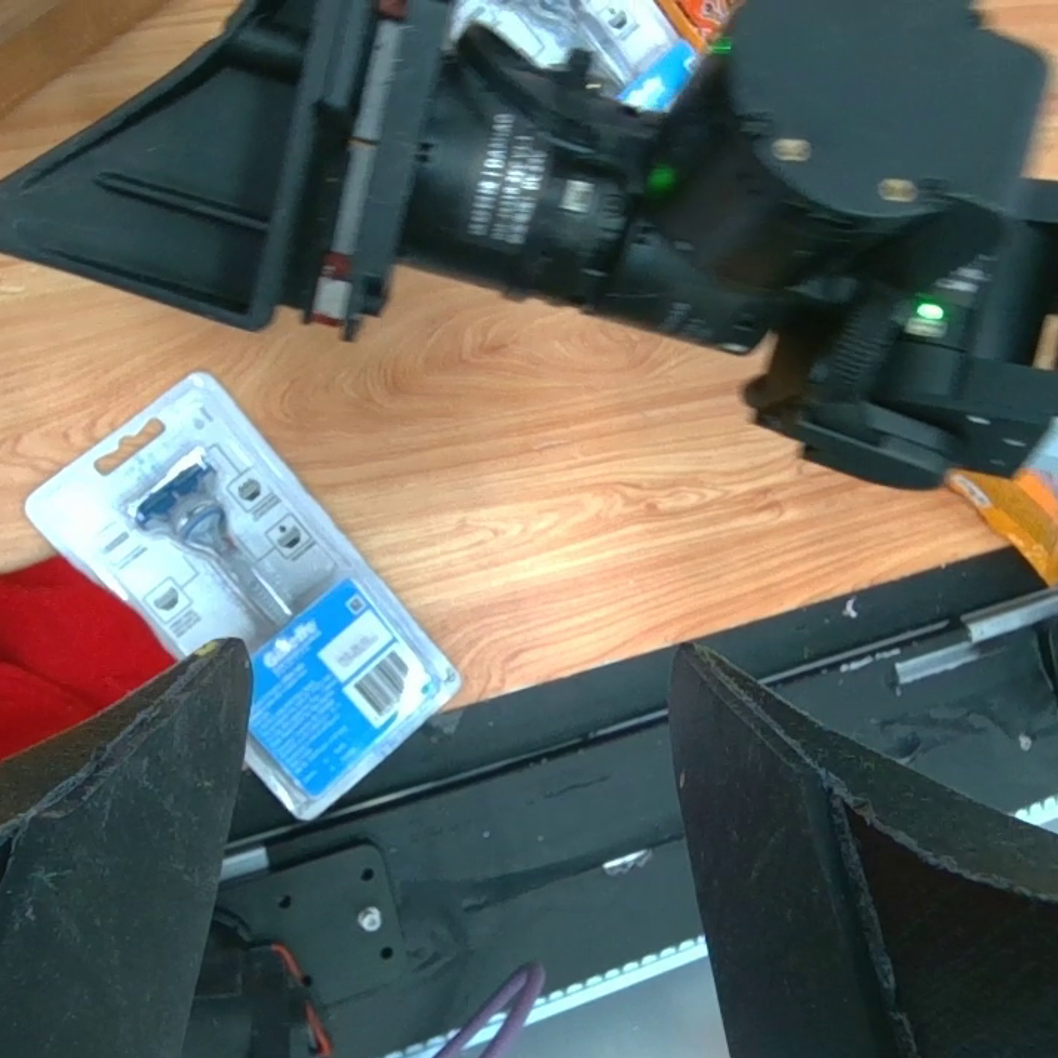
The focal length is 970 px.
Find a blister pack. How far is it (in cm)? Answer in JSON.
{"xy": [178, 513], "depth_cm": 43.7}
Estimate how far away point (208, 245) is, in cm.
23.2
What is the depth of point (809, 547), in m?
0.536
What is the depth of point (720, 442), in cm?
52.1
